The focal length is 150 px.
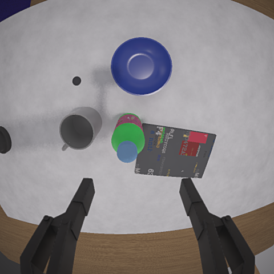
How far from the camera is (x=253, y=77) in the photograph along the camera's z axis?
32.2 cm

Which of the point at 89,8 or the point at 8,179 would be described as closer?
the point at 89,8

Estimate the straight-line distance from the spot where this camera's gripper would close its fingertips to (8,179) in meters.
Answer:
0.576

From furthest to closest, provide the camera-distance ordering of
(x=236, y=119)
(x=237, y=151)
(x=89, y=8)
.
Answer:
(x=237, y=151) → (x=236, y=119) → (x=89, y=8)

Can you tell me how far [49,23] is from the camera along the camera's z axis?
0.264 metres

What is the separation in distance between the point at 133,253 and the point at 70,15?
8.722 ft

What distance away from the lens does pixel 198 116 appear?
1.178ft

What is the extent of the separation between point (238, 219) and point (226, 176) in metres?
2.143

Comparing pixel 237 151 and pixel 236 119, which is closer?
pixel 236 119

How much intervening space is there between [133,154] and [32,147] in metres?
0.342

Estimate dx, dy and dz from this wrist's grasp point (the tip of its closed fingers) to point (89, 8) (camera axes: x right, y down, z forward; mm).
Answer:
(-115, -350, 125)

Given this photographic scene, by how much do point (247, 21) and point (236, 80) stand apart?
0.638ft

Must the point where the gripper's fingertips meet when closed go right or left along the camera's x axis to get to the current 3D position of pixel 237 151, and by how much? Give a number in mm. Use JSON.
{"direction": "right", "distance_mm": 312}

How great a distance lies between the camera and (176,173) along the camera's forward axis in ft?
1.325

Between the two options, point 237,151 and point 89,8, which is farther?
point 237,151

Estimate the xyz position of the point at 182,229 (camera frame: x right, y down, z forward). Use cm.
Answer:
(60.0, 122.3, 168.6)

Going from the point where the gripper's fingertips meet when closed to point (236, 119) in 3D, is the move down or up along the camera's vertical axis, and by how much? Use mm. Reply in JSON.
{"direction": "up", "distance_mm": 95}

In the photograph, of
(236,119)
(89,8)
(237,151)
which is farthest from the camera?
(237,151)

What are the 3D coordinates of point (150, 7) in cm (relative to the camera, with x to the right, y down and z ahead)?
(3.1, -30.3, 26.4)

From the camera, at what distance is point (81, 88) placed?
0.329 m

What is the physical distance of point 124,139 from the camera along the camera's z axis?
232 millimetres

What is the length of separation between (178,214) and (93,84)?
492 mm

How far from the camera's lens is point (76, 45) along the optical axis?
0.960 ft

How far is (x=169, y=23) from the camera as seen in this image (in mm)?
280

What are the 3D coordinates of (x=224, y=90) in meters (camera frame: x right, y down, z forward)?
(0.224, -0.120, 0.336)

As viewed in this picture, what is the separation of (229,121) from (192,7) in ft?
1.046

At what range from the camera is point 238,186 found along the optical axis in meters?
0.451
